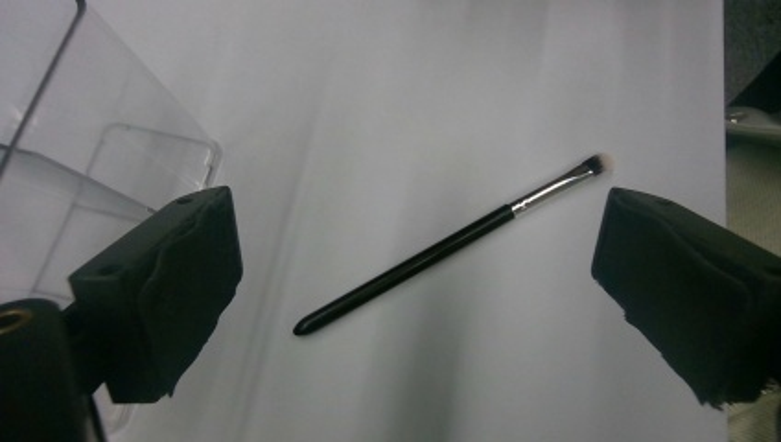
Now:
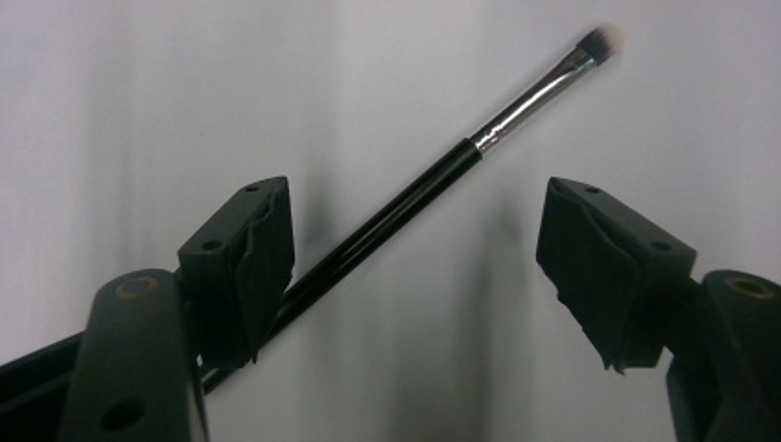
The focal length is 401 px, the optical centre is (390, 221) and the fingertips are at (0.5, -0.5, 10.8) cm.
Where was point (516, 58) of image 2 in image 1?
[543, 162]
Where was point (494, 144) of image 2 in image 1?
[524, 210]
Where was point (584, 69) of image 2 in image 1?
[586, 176]
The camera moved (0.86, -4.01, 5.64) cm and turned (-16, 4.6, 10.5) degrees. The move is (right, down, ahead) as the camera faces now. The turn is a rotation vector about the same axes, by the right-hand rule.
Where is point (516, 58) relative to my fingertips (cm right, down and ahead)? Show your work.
In image 1: (543, 162)
Lens distortion: small
Corrected for the turn = (543, 162) rotated by (16, -4.6, -10.5) degrees = (495, 16)
Shift in y = 16 − 58 = -42 px
Pixels from centre = 16 − 221 = -205 px
Depth = (focal length × move down − pixels from centre × move ahead) / shift = (401 × (-4.01) − (-205) × 5.64) / (-42) = (-1608.01 − (-1156.2)) / (-42) = -451.81 / (-42) = 10.8 cm
Right of the camera = (x − centre x) × depth / focal length = (516 − 390) × 10.8 / 401 = 3.4 cm
Down from the camera = (y − centre y) × depth / focal length = (58 − 221) × 10.8 / 401 = -4.4 cm
From the fingertips = (right, down, depth) − fingertips = (3.4, -4.4, 10.8) − (0.5, -0.5, 10.8) = (2.9, -3.9, 0.0) cm
Between the fingers? no
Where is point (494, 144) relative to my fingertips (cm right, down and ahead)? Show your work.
In image 1: (524, 210)
Lens distortion: small
Corrected for the turn = (524, 210) rotated by (16, -4.6, -10.5) degrees = (481, 74)
Shift in y = 74 − 144 = -70 px
Pixels from centre = 74 − 221 = -147 px
Depth = (focal length × move down − pixels from centre × move ahead) / shift = (401 × (-4.01) − (-147) × 5.64) / (-70) = (-1608.01 − (-829.08)) / (-70) = -778.93 / (-70) = 11.1 cm
Right of the camera = (x − centre x) × depth / focal length = (494 − 390) × 11.1 / 401 = 2.9 cm
Down from the camera = (y − centre y) × depth / focal length = (144 − 221) × 11.1 / 401 = -2.1 cm
From the fingertips = (right, down, depth) − fingertips = (2.9, -2.1, 11.1) − (0.5, -0.5, 10.8) = (2.4, -1.6, 0.3) cm
Between the fingers? maybe
